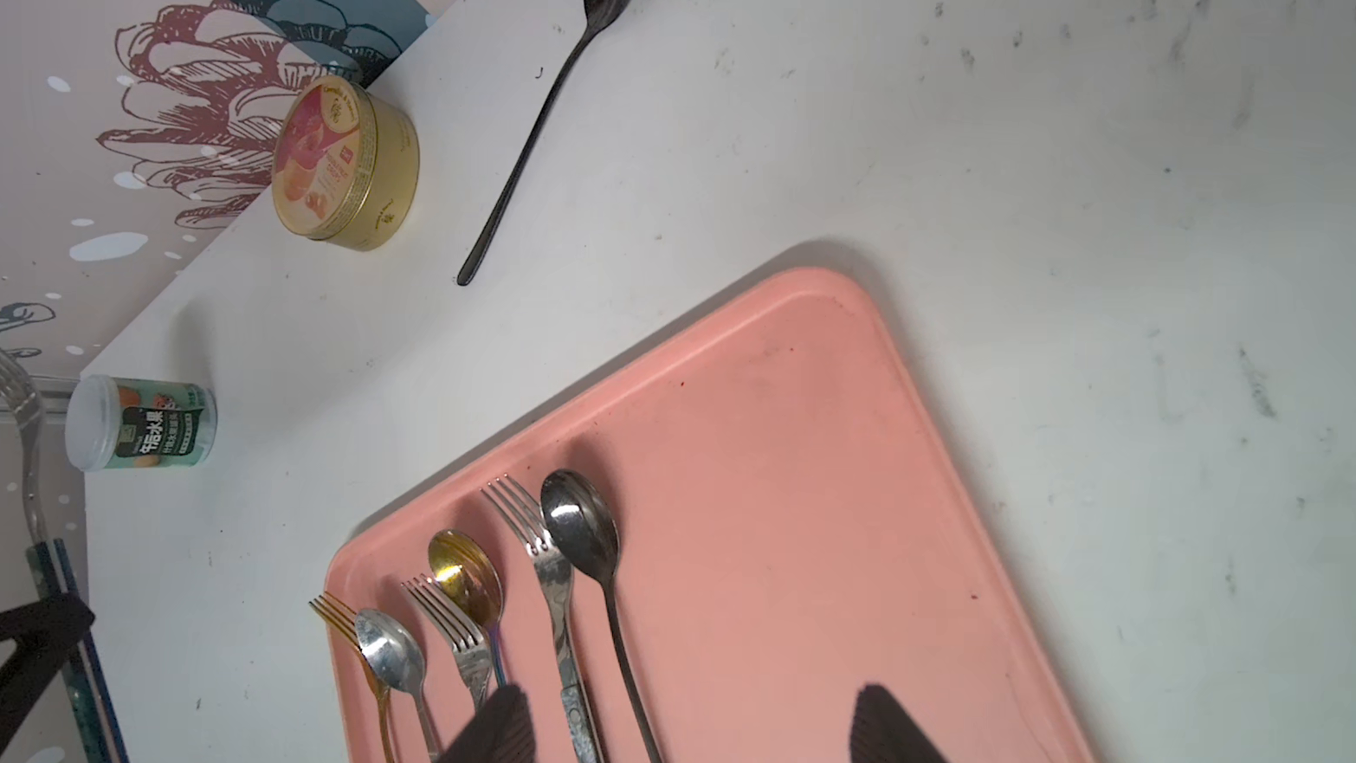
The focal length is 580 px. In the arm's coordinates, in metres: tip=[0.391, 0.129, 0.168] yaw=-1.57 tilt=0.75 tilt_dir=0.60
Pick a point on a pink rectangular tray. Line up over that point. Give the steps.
Pink rectangular tray: pixel (810, 572)
Going straight down, the gripper lands at: (876, 570)
Offset right in the image ≈ -0.027 m
Offset up in the image ≈ -0.003 m
Image right, in the arm's axes = (cos(yaw), sin(yaw)) = (cos(-1.57), sin(-1.57)) = (0.001, -1.000)
Image up, in the arm's axes = (-sin(yaw), cos(yaw)) = (1.000, 0.001)
Move = offset right × image right + offset up × image up = -0.027 × (0.001, -1.000) + (-0.003) × (1.000, 0.001) = (-0.003, 0.027) m
Target = tip + move = (0.391, 0.129) + (-0.003, 0.027) = (0.388, 0.156) m
Distance to move = √((-0.003)² + 0.027²) = 0.027 m
Lined up to begin with (within 0.02 m)? 0.027 ≥ 0.02, so no
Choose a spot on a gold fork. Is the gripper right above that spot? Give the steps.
Gold fork: pixel (343, 618)
Going straight down, the gripper lands at: (876, 570)
Offset right in the image ≈ -0.323 m
Offset up in the image ≈ -0.052 m
Image right, in the arm's axes = (cos(yaw), sin(yaw)) = (cos(-1.57), sin(-1.57)) = (0.001, -1.000)
Image up, in the arm's axes = (-sin(yaw), cos(yaw)) = (1.000, 0.001)
Move = offset right × image right + offset up × image up = -0.323 × (0.001, -1.000) + (-0.052) × (1.000, 0.001) = (-0.052, 0.323) m
Target = tip + move = (0.391, 0.129) + (-0.052, 0.323) = (0.339, 0.452) m
Distance to move = √((-0.052)² + 0.323²) = 0.327 m
Lined up (within 0.02 m)? 0.327 ≥ 0.02, so no
